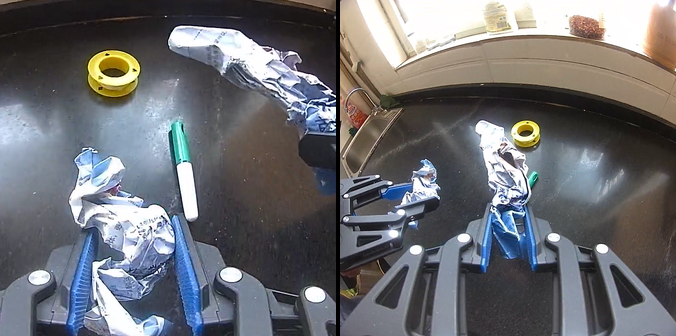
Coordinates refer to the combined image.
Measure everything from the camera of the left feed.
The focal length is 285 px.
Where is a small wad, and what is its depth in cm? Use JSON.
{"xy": [126, 246], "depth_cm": 10.3}
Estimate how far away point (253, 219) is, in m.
0.244
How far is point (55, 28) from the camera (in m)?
0.346
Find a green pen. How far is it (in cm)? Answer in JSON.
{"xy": [183, 173], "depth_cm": 24.7}
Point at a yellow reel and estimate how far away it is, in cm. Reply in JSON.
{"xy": [114, 70], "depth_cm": 30.9}
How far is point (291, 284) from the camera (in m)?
0.214
